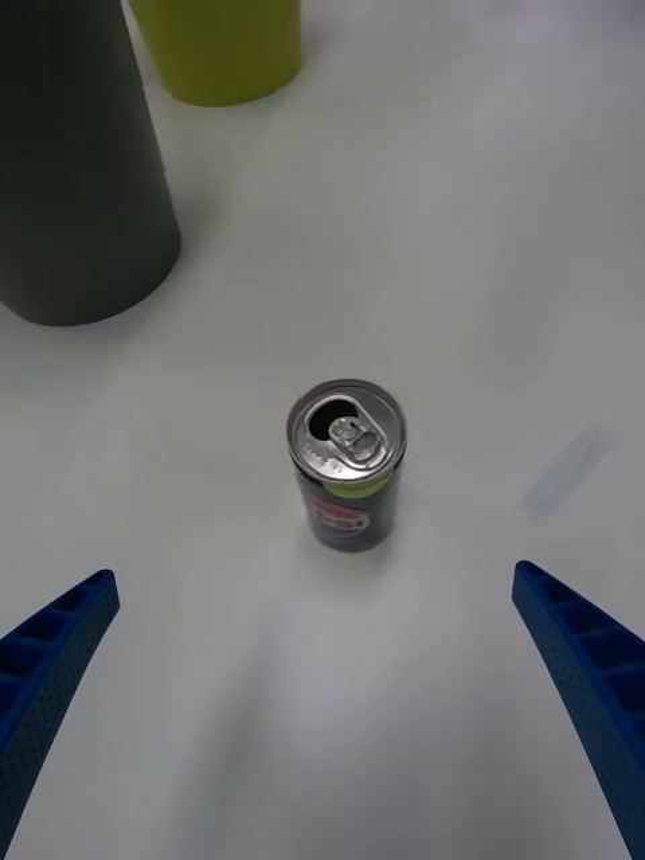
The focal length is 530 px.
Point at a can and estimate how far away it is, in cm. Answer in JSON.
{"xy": [348, 452], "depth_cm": 22.6}
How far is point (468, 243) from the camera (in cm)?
42.2
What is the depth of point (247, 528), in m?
0.322
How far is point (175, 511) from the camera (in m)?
0.330
